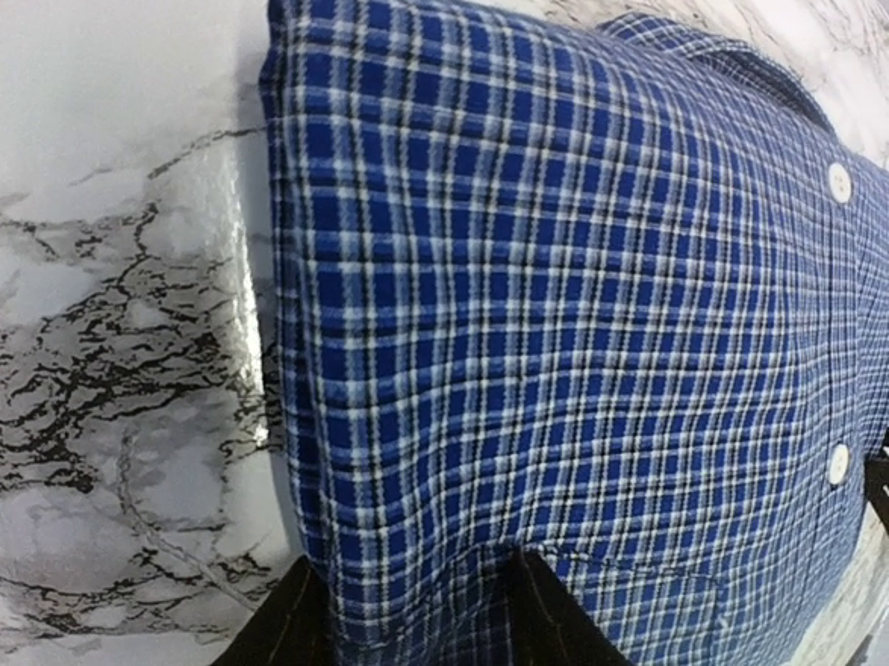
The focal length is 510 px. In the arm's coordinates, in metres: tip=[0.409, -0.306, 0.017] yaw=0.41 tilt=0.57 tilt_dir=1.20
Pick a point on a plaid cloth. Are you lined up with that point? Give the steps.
Plaid cloth: pixel (583, 295)
Going straight down, the gripper lands at: (418, 578)
Offset right in the image ≈ 0.031 m
Offset up in the image ≈ 0.056 m
Image right, in the arm's axes = (cos(yaw), sin(yaw)) = (cos(0.41), sin(0.41)) = (0.917, 0.399)
Image up, in the arm's axes = (-sin(yaw), cos(yaw)) = (-0.399, 0.917)
Move = offset right × image right + offset up × image up = 0.031 × (0.917, 0.399) + 0.056 × (-0.399, 0.917) = (0.006, 0.064) m
New position = tip + move = (0.409, -0.306) + (0.006, 0.064) = (0.415, -0.242) m
Length of the move = √(0.006² + 0.064²) = 0.064 m
Lined up (within 0.02 m)? 0.064 ≥ 0.02, so no
